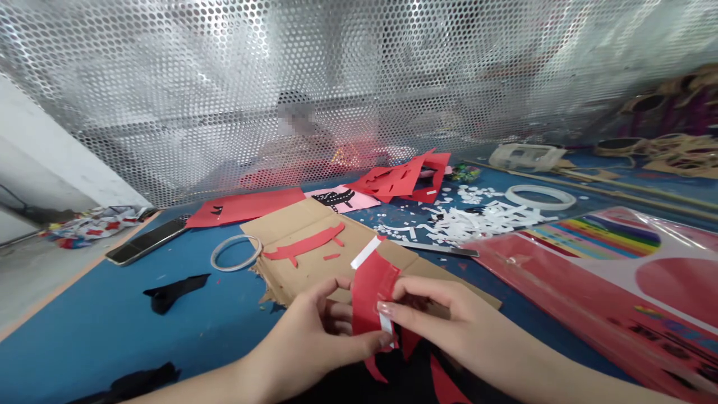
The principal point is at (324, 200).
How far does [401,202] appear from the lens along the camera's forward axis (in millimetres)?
403

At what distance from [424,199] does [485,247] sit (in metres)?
0.163

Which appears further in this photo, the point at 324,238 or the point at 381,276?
the point at 324,238

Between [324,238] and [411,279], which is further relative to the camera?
[324,238]

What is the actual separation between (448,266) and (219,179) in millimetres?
593

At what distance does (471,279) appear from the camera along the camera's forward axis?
223mm

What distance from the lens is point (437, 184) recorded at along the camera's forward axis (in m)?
0.385

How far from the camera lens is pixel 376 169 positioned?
0.524 m

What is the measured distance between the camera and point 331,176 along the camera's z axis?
1.828ft

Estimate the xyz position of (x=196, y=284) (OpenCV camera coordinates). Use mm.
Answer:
(-189, 166, 263)

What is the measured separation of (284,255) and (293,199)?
0.712ft

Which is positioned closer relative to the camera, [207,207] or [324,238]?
[324,238]

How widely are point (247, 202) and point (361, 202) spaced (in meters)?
0.302

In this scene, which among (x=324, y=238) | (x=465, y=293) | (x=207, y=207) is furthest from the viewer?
(x=207, y=207)

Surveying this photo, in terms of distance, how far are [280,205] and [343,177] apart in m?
0.233

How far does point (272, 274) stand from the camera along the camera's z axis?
26.0 cm

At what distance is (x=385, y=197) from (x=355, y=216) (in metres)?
0.092

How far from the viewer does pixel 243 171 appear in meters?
0.537

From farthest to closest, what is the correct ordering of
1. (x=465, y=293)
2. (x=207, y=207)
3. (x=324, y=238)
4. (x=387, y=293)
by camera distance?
(x=207, y=207)
(x=324, y=238)
(x=387, y=293)
(x=465, y=293)

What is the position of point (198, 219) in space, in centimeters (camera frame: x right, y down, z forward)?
(-30.2, 6.0, 42.5)

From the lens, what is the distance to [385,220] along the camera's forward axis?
1.142 feet

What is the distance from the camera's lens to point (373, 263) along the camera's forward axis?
161 mm

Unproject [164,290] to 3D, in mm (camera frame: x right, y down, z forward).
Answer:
(-231, 174, 257)
